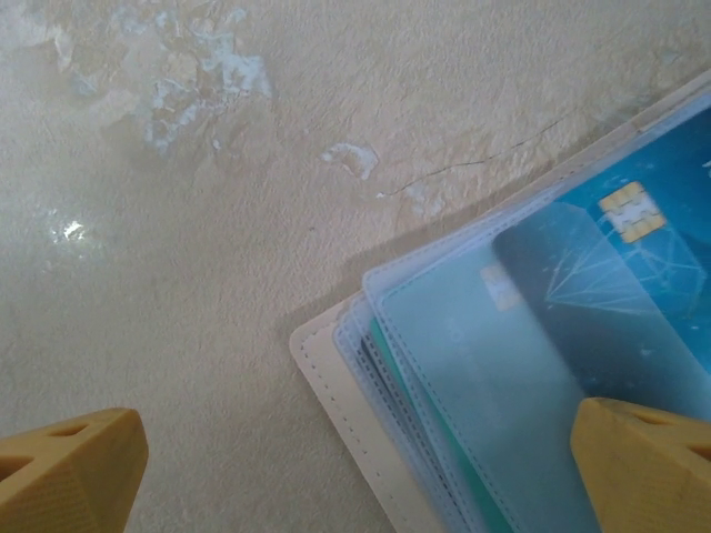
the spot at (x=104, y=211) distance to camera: 0.130 metres
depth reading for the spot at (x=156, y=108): 0.130 metres
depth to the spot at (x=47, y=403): 0.128 metres
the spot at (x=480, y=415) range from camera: 0.099 metres
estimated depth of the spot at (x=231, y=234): 0.123 metres
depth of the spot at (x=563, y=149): 0.110 metres
